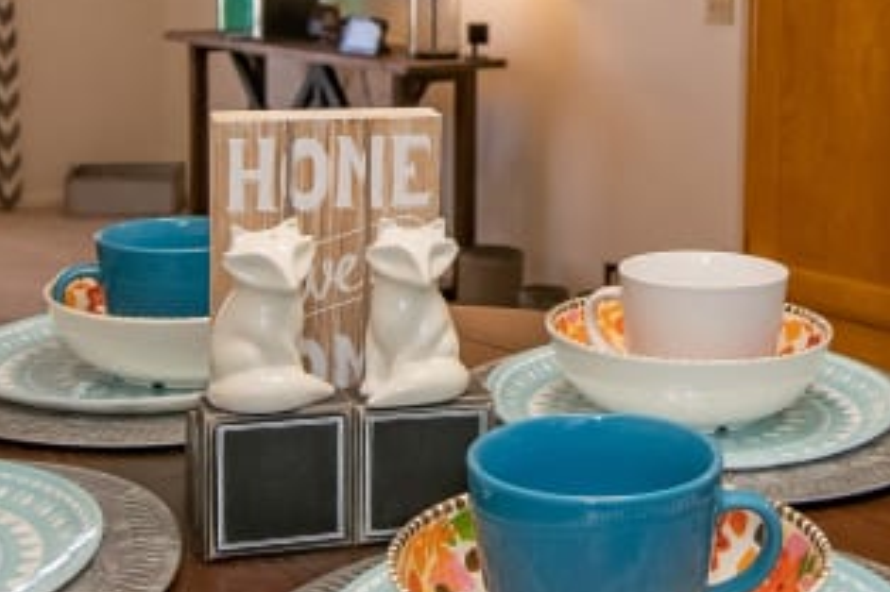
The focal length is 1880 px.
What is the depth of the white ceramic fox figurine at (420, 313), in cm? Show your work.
Opposite edges: (410, 223), (414, 406)
Actual span ≈ 10.6 cm
Span in the image = √((414 − 410)² + (406 − 223)²) = 183 px
Distance from the camera = focal length × actual span / span in the image = 1880 × 10.6 / 183 = 108.9 cm
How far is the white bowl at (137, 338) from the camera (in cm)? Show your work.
Opposite edges: (46, 297), (208, 370)
Actual span ≈ 12.8 cm
Span in the image = √((208 − 46)² + (370 − 297)²) = 178 px
Distance from the camera = focal length × actual span / span in the image = 1880 × 12.8 / 178 = 135.2 cm
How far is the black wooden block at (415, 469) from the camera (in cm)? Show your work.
Opposite edges: (388, 407), (387, 541)
Actual span ≈ 7.6 cm
Span in the image = √((388 − 387)² + (541 − 407)²) = 134 px
Distance from the camera = focal length × actual span / span in the image = 1880 × 7.6 / 134 = 106.6 cm
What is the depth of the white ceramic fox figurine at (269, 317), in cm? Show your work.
Opposite edges: (274, 225), (274, 414)
Actual span ≈ 10.9 cm
Span in the image = 414 − 225 = 189 px
Distance from the camera = focal length × actual span / span in the image = 1880 × 10.9 / 189 = 108.4 cm
